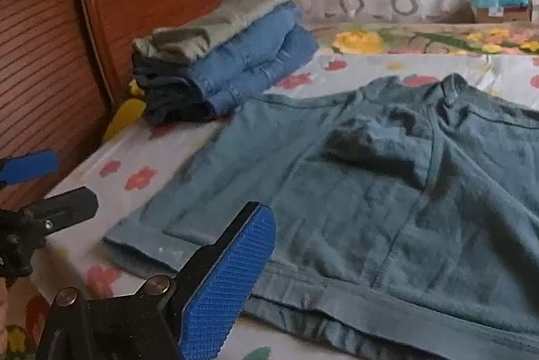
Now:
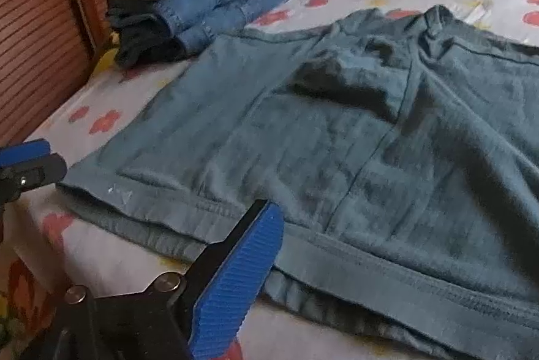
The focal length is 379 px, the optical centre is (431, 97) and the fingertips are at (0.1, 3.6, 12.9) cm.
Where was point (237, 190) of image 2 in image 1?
[287, 252]
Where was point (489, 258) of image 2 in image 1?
[511, 303]
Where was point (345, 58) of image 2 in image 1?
[373, 129]
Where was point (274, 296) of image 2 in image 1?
[334, 341]
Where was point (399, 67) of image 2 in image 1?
[423, 136]
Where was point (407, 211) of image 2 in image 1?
[441, 267]
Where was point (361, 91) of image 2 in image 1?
[392, 161]
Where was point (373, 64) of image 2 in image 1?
[399, 135]
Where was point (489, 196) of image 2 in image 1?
[509, 253]
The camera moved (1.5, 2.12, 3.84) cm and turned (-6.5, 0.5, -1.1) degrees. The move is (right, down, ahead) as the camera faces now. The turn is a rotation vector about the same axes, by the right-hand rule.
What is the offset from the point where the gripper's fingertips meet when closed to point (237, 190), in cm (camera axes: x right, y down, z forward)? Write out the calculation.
Match in image 1: (287, 252)
Lens distortion: too large to triangulate
Depth ≈ 20.5 cm
Right of the camera ≈ -11.8 cm
Down from the camera ≈ 5.7 cm
From the fingertips = (right, down, depth) − fingertips = (-11.8, 5.7, 20.5) − (0.1, 3.6, 12.9) = (-11.9, 2.1, 7.6) cm
Between the fingers? no
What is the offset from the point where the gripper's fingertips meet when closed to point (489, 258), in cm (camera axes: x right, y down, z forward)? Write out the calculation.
Match in image 1: (511, 303)
Lens distortion: too large to triangulate
Depth ≈ 16.2 cm
Right of the camera ≈ 2.7 cm
Down from the camera ≈ 7.4 cm
From the fingertips = (right, down, depth) − fingertips = (2.7, 7.4, 16.2) − (0.1, 3.6, 12.9) = (2.6, 3.8, 3.3) cm
Between the fingers? no
